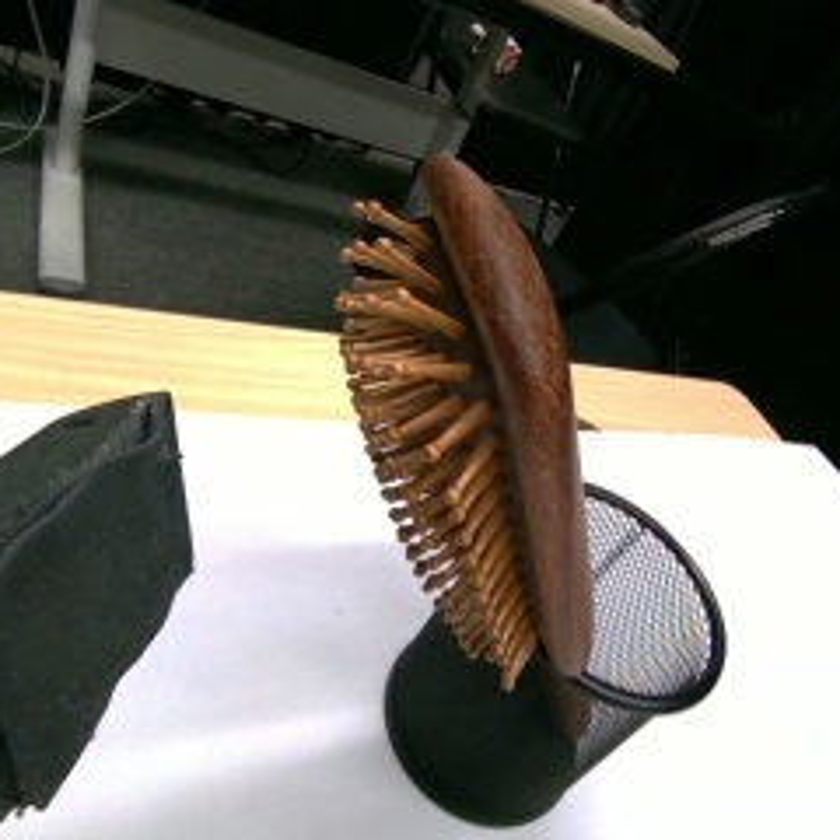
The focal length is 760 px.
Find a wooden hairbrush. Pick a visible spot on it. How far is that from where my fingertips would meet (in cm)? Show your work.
Where the fingertips would meet: at (575, 433), depth ≈ 11.2 cm
Wooden hairbrush: at (453, 337), depth ≈ 13.8 cm
Forward = object depth − fingertip depth = 13.8 − 11.2 = 2.6 cm
Right of the fingertips ≈ -2.0 cm
Down from the fingertips ≈ -1.7 cm
Straight-line distance = √(forward² + right² + down²) = √(2.6² + (-2.0)² + (-1.7)²) = 3.7 cm
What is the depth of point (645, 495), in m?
0.478
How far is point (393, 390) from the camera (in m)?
0.139
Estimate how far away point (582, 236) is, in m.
1.566
